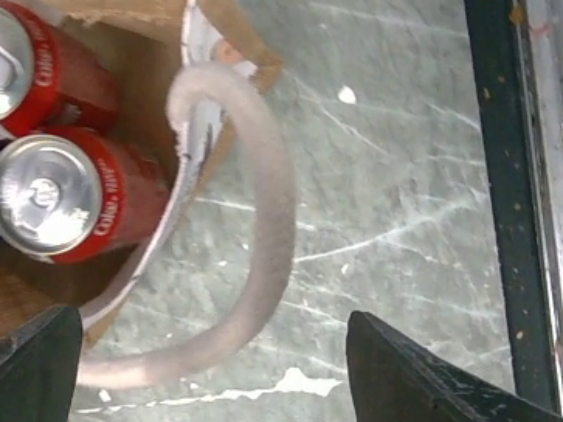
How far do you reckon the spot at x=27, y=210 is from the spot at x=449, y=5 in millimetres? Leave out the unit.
260
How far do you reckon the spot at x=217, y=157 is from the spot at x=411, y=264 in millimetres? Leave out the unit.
133
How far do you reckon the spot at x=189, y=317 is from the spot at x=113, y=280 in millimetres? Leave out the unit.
54
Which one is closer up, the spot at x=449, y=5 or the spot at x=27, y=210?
spot at x=27, y=210
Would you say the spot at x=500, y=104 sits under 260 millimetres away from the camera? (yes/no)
No
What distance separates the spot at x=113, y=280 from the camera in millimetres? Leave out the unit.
376
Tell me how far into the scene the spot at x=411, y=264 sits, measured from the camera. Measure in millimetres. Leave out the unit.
371
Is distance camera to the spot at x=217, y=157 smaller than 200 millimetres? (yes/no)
No
